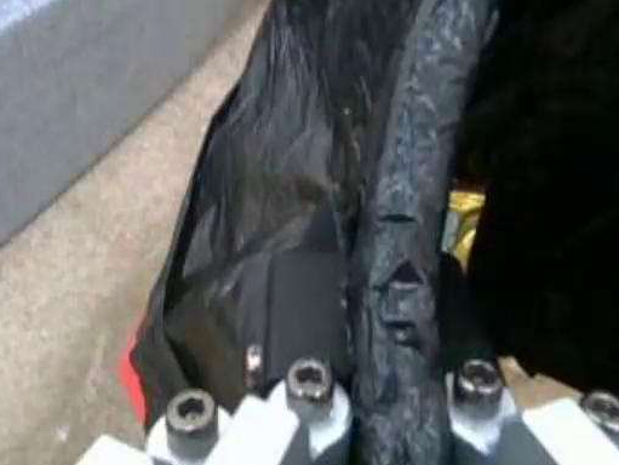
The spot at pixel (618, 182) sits 22.5 centimetres from the camera.
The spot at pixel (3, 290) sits 53.3 centimetres from the camera.
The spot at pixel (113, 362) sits 51.0 centimetres from the camera.
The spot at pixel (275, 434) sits 8.4 centimetres from the camera.
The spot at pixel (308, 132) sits 14.5 centimetres from the camera.
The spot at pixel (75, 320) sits 52.6 centimetres from the camera.
